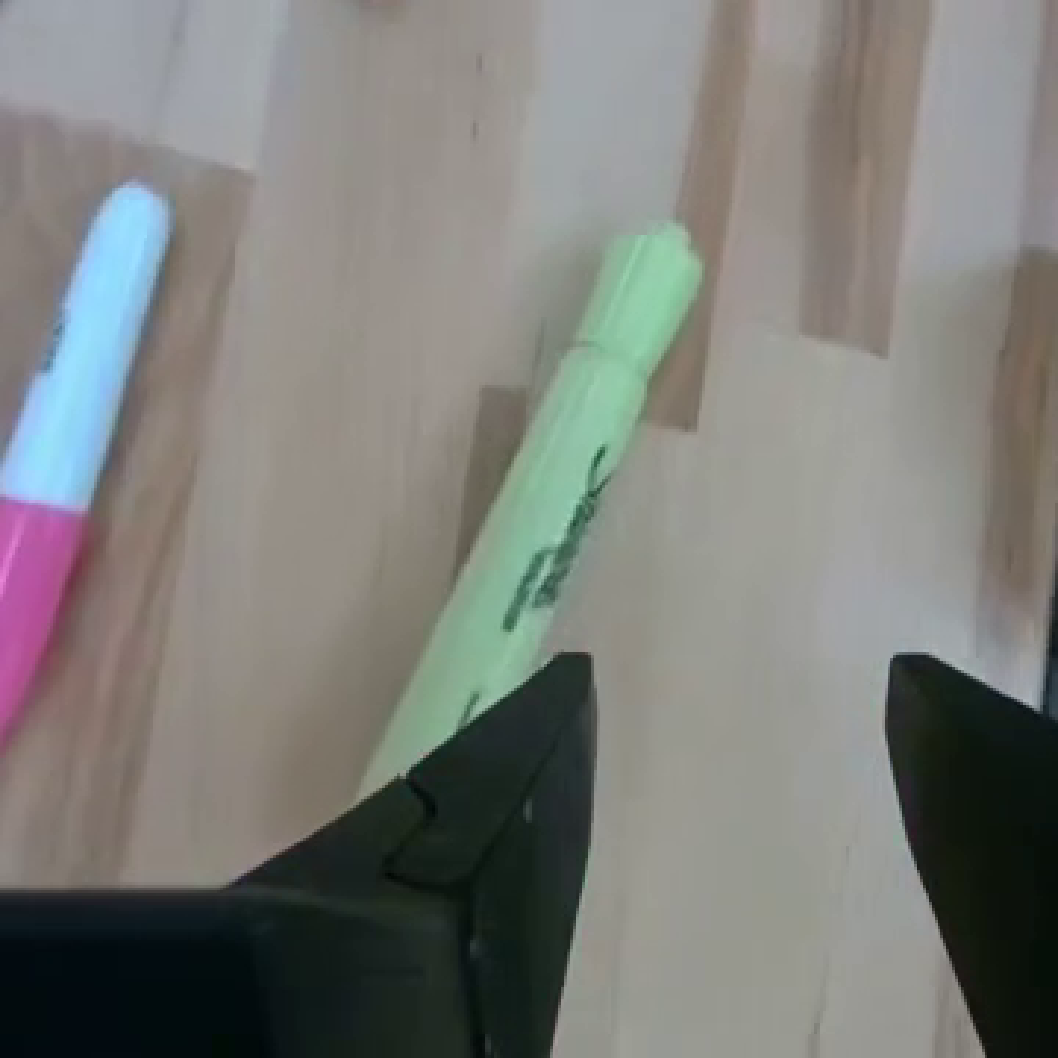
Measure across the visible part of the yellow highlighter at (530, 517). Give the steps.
True size ≈ 1.6 cm
Edge pixels: (495, 502), (584, 541)
Size in pixels = √((584 − 495)² + (541 − 502)²) = 97 px
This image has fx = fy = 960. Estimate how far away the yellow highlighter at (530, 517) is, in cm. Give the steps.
Depth = focal length × true size ÷ size in pixels = 960 × 1.6 ÷ 97 = 15.8 cm
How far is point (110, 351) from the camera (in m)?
0.14
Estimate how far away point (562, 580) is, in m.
0.16
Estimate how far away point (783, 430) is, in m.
0.20
